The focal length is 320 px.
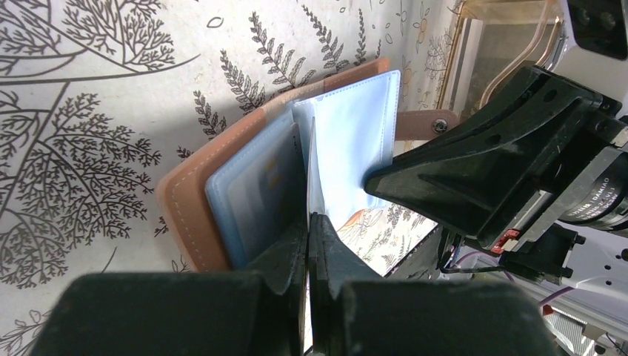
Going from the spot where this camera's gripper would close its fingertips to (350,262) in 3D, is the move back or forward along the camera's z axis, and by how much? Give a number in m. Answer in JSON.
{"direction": "back", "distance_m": 0.063}

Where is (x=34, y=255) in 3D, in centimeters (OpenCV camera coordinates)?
(-8.1, 2.1, 9.0)

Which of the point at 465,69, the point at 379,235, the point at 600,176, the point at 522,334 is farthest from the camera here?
the point at 465,69

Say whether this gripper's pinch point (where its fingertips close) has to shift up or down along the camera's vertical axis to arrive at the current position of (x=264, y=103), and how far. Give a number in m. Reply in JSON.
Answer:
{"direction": "up", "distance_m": 0.052}

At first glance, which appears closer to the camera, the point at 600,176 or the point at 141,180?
the point at 141,180

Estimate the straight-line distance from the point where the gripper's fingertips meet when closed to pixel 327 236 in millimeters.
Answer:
41

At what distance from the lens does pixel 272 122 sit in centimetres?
13.4

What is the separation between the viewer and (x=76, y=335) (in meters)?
0.03

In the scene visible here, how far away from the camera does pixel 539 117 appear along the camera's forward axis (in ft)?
0.53

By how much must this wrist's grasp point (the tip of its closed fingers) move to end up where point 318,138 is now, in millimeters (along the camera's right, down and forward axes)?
(4, -41, 14)

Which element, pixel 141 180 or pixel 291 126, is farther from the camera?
pixel 291 126

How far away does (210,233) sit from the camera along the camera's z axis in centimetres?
11.6

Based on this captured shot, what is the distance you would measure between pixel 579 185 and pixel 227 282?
198 mm

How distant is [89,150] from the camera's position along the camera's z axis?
0.09 meters

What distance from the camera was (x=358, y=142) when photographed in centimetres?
18.9

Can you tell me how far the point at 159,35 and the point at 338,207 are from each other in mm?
135

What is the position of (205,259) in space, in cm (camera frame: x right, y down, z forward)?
(-4.0, 2.8, 11.6)

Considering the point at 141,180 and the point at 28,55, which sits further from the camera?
the point at 141,180

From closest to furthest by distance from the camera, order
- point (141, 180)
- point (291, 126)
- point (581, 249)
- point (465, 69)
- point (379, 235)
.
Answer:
1. point (141, 180)
2. point (291, 126)
3. point (379, 235)
4. point (465, 69)
5. point (581, 249)

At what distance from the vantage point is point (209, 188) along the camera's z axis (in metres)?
0.11

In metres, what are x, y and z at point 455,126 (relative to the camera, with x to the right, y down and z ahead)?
(0.092, -0.036, 0.208)

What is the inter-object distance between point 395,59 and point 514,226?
0.416 feet

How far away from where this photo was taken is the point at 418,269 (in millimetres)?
416

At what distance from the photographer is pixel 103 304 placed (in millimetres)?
31

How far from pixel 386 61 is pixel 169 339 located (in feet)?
0.64
